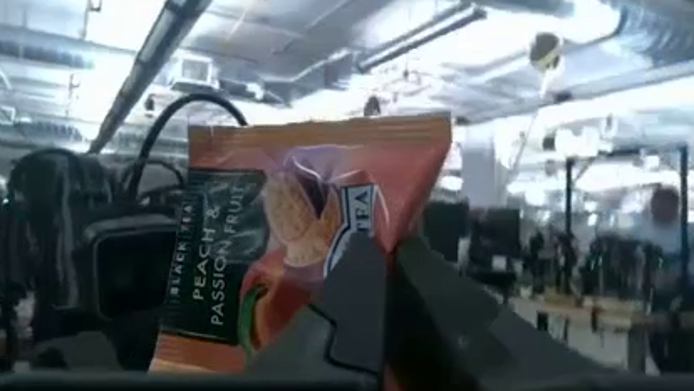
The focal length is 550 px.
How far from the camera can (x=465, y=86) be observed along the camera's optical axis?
16.252ft

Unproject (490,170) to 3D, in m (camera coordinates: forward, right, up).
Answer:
(4.796, 1.242, 0.223)

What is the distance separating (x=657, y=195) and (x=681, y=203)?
0.518 feet

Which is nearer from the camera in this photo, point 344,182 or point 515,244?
point 344,182

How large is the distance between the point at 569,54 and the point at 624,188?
3.842 feet

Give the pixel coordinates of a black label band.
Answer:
[213,257]

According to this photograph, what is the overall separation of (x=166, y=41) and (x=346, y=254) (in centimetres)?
454.4

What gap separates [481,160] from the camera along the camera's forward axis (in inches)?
192.19

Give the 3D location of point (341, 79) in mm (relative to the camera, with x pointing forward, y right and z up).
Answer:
(4900, -58, 1049)

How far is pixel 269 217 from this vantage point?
0.116 metres

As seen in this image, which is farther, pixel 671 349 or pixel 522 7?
pixel 522 7

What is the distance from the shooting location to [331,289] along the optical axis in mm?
79

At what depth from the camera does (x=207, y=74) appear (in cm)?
490.2

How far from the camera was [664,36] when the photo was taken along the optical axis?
415.0 cm

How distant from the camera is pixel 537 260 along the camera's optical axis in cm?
403.5

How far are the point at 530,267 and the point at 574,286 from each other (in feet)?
1.130

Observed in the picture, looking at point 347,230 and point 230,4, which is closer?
point 347,230

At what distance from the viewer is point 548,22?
4.062 meters
